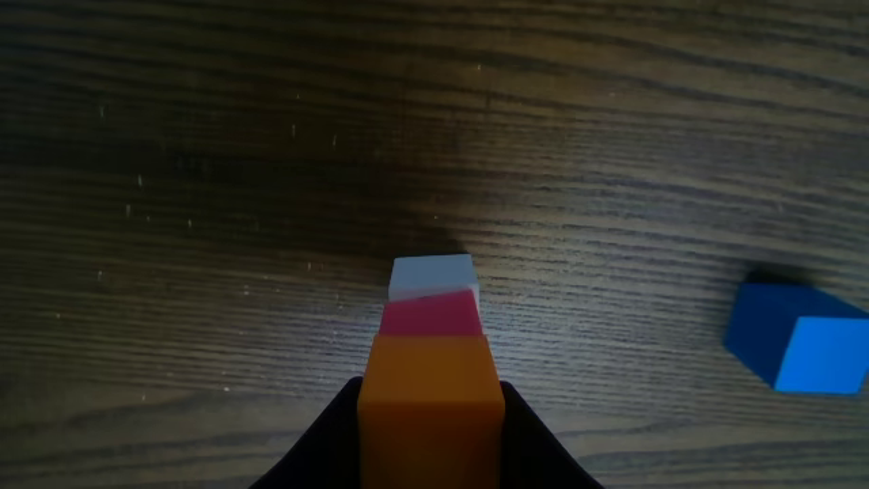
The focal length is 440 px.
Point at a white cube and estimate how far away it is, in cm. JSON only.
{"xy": [432, 276], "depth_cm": 13.3}
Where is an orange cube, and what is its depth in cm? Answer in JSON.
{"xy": [429, 394], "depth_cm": 8.1}
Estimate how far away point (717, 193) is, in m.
0.143
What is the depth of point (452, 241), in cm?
14.9
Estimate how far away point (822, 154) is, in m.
0.139
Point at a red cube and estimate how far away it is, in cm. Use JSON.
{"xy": [431, 314], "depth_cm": 11.3}
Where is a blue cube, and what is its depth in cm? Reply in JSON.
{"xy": [799, 337], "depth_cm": 13.0}
